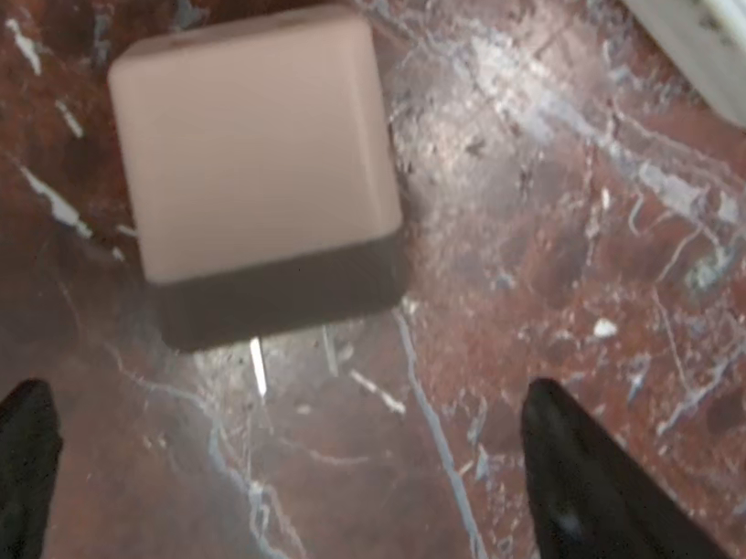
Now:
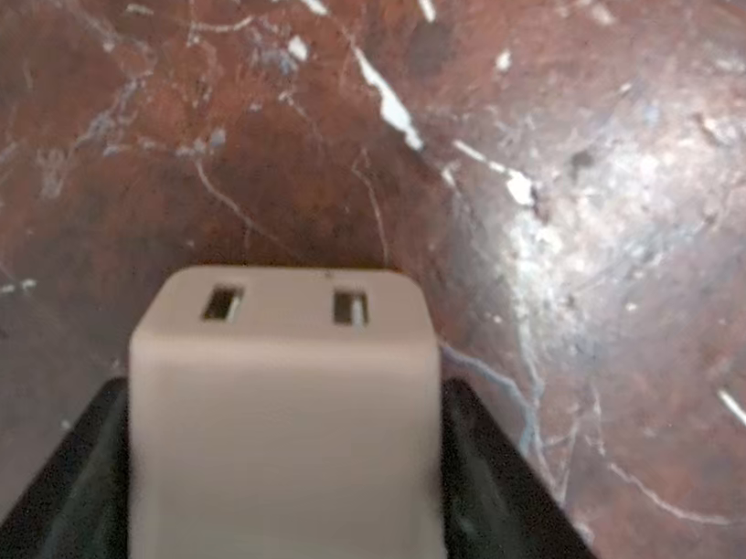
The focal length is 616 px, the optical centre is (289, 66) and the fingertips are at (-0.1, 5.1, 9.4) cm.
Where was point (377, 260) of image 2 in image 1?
[72, 328]
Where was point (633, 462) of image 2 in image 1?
[296, 433]
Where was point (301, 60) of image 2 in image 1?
out of view
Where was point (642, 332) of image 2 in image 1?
[286, 339]
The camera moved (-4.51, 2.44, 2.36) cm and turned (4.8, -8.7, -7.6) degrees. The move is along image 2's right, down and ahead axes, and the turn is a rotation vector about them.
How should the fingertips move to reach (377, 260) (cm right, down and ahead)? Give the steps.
In image 1: (72, 328)
Lens distortion: small
Without the rotation = (72, 328) rotated by (-4.8, 8.7, 7.6) degrees = (131, 352)
Parallax in x = 131 - 377 = -246 px
Pixels from centre = 131 - 289 = -158 px
Depth = (focal length * move right - pixels from centre * move ahead) / parallax = (616 * (-4.51) - (-158) * 2.36) / (-246) = (-2778.16 - (-372.88)) / (-246) = -2405.28 / (-246) = 9.8 cm
Right of the camera ~ 1.4 cm
Down from the camera ~ 2.9 cm
Offset = (right, down, depth) - fingertips = (1.4, 2.9, 9.8) - (-0.1, 5.1, 9.4) = (1.5, -2.2, 0.4) cm
Between the fingers? maybe
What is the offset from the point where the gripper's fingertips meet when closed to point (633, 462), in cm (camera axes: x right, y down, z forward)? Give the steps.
In image 1: (296, 433)
Lens distortion: small
Without the rotation = (296, 433) rotated by (-4.8, 8.7, 7.6) degrees = (338, 514)
Parallax in x = 338 - 633 = -295 px
Pixels from centre = 338 - 289 = 49 px
Depth = (focal length * move right - pixels from centre * move ahead) / parallax = (616 * (-4.51) - 49 * 2.36) / (-295) = (-2778.16 - 115.64) / (-295) = -2893.8 / (-295) = 9.8 cm
Right of the camera ~ 5.5 cm
Down from the camera ~ 5.9 cm
Offset = (right, down, depth) - fingertips = (5.5, 5.9, 9.8) - (-0.1, 5.1, 9.4) = (5.6, 0.8, 0.4) cm
Between the fingers? no
